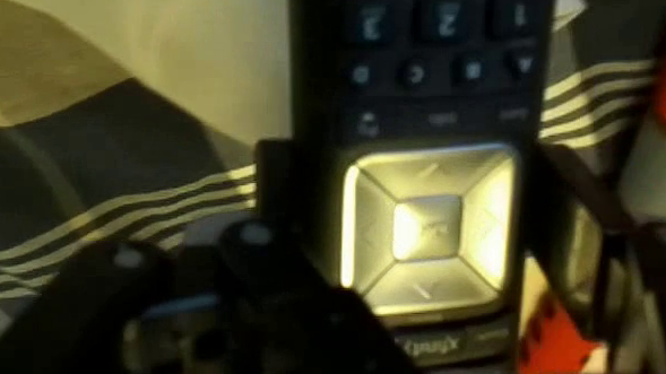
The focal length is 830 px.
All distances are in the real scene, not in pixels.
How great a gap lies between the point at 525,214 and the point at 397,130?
0.034 meters

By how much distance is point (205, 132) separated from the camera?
34.8 cm

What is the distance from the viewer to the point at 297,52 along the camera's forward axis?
0.144 meters

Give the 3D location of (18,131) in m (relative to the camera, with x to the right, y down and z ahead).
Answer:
(-0.135, -0.023, 0.344)

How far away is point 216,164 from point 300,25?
226 mm

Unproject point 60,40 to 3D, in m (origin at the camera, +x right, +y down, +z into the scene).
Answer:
(-0.106, -0.057, 0.312)

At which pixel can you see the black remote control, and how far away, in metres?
[432, 36], 0.139 metres

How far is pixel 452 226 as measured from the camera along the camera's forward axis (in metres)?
0.158

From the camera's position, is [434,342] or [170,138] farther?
[170,138]

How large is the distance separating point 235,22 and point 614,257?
0.434 feet

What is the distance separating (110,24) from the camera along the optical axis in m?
0.231

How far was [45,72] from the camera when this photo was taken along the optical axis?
1.058 ft

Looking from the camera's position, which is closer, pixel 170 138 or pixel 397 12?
pixel 397 12

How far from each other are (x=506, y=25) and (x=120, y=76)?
21.8 centimetres

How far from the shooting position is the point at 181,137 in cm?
35.0

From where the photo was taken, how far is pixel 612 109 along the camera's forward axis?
34.7 centimetres

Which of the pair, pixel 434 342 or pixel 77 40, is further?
pixel 77 40

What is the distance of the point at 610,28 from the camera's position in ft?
1.042
